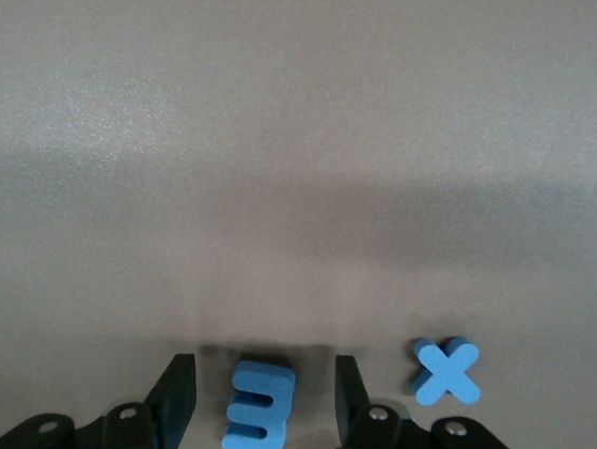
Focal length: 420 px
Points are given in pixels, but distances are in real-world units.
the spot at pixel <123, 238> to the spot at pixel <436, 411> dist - 14.1 cm.
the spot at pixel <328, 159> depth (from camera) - 15.2 cm.
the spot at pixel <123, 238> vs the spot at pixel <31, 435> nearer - The spot at pixel <31, 435>.
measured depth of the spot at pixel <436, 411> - 16.4 cm.
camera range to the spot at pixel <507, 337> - 16.0 cm.
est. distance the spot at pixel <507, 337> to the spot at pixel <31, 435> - 16.0 cm.
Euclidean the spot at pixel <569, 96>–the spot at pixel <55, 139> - 18.7 cm.
